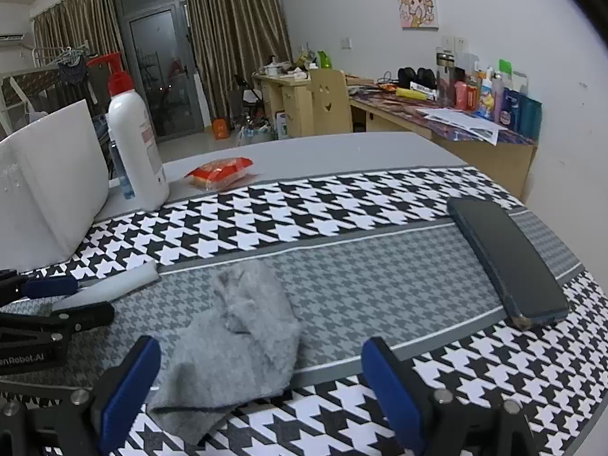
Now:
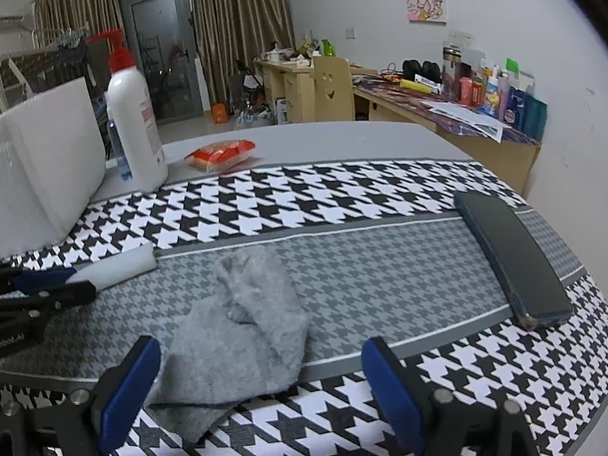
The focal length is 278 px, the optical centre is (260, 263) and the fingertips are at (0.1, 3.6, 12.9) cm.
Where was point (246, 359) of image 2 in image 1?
[242, 366]
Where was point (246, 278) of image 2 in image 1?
[241, 291]
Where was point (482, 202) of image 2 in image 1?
[475, 207]
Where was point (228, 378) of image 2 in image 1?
[226, 384]
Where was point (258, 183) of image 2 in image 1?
[255, 199]
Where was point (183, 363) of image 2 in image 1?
[183, 370]
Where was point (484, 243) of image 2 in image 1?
[477, 248]
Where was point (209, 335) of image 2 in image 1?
[208, 345]
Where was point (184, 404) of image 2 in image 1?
[185, 408]
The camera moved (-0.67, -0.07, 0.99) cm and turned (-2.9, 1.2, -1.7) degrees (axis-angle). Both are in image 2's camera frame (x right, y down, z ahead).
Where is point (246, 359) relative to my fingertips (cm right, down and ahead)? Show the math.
Match in image 1: (242, 366)
Lens distortion: too large to triangulate
Depth: about 12.1 cm
Right of the camera: about -0.6 cm
Down from the camera: about 4.4 cm
Offset = (right, down, depth) - fingertips = (-0.6, 4.4, 12.1) - (0.1, 3.6, 12.9) = (-0.7, 0.8, -0.8) cm
Would closing now pinch that exact spot? yes
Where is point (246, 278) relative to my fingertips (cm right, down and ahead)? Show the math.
Match in image 1: (241, 291)
Lens distortion: small
Corrected for the turn = (241, 291) rotated by (2.9, -1.2, 1.7) degrees = (235, 276)
Shift in x = 235 - 246 = -11 px
Pixels from centre = 235 - 260 = -25 px
Depth = (focal length * move right - pixels from centre * move ahead) / shift = (278 * (-0.67) - (-25) * 0.99) / (-11) = (-186.26 - (-24.75)) / (-11) = -161.51 / (-11) = 14.7 cm
Right of the camera = (x - centre x) * depth / focal length = (246 - 260) * 14.7 / 278 = -0.7 cm
Down from the camera = (y - centre y) * depth / focal length = (278 - 263) * 14.7 / 278 = 0.8 cm
Offset = (right, down, depth) - fingertips = (-0.7, 0.8, 14.7) - (0.1, 3.6, 12.9) = (-0.8, -2.8, 1.8) cm
Would closing now pinch that exact spot? no
